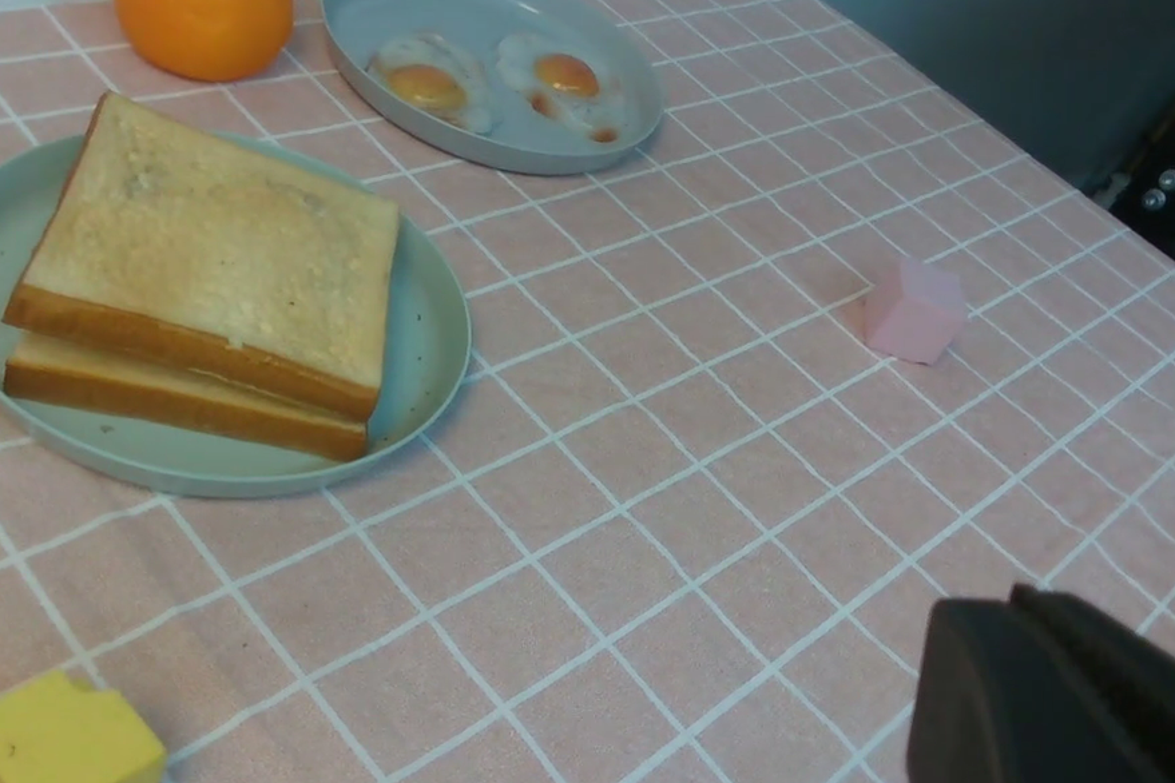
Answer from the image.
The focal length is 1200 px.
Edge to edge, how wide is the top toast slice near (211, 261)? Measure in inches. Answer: 4.9 inches
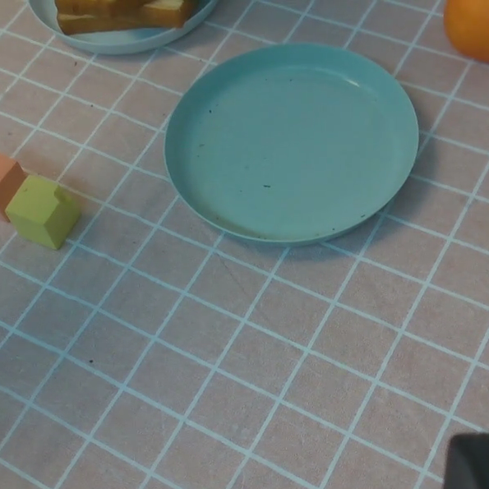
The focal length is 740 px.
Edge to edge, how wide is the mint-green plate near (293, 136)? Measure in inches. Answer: 7.4 inches
